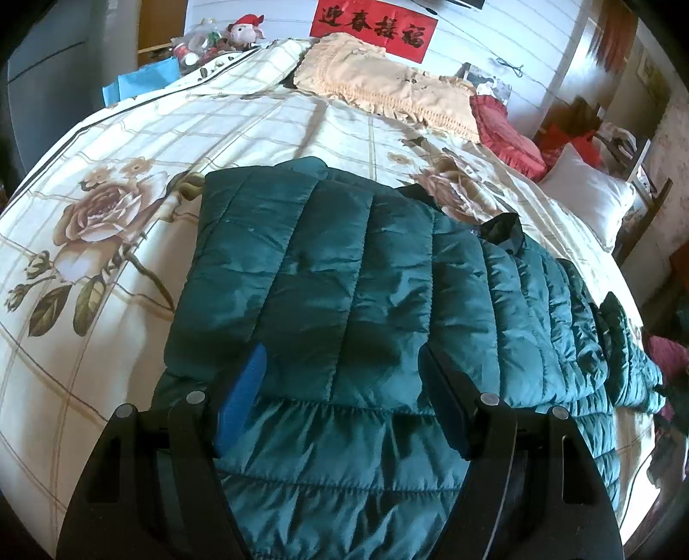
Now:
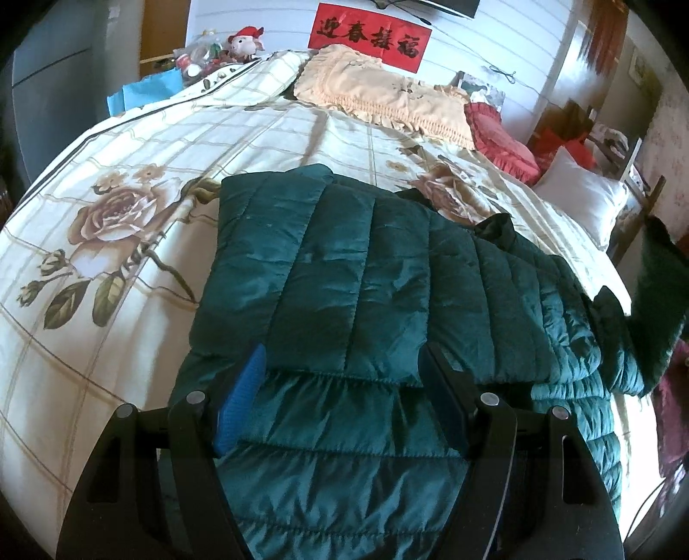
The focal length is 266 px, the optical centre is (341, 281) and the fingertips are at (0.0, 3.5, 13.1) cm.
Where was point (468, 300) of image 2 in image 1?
[474, 317]
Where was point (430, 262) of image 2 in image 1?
[432, 273]
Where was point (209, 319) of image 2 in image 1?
[182, 338]
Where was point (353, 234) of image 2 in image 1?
[345, 240]
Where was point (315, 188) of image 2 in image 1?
[306, 185]
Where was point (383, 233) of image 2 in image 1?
[379, 238]
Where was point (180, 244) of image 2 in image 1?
[162, 246]
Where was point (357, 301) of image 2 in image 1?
[347, 320]
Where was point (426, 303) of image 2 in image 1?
[426, 321]
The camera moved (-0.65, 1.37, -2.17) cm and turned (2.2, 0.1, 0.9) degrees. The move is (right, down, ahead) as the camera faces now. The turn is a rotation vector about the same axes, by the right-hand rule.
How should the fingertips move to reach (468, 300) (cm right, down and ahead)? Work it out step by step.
Match in image 1: (474, 317)
Lens distortion: too large to triangulate
Estimated depth ≈ 17.5 cm
Right of the camera ≈ 9.1 cm
Down from the camera ≈ 1.3 cm
Offset = (right, down, depth) - fingertips = (9.1, 1.3, 17.5) - (0.0, 3.5, 13.1) = (9.1, -2.2, 4.4) cm
Between the fingers? no
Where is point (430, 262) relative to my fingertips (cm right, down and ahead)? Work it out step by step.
Match in image 1: (432, 273)
Lens distortion: small
Without the rotation = (432, 273) rotated by (-2.2, -0.1, -0.9) degrees = (431, 282)
Shift in y = 282 - 262 = 20 px
Pixels from centre = 282 - 281 = 1 px
Depth = (focal length · move down - pixels from centre · move ahead) / shift = (266 · 1.37 - 1 · (-2.17)) / 20 = (364.42 - (-2.17)) / 20 = 366.59 / 20 = 18.3 cm
Right of the camera ≈ 6.4 cm
Down from the camera ≈ -1.4 cm
Offset = (right, down, depth) - fingertips = (6.4, -1.4, 18.3) - (0.0, 3.5, 13.1) = (6.4, -4.9, 5.2) cm
Between the fingers? no
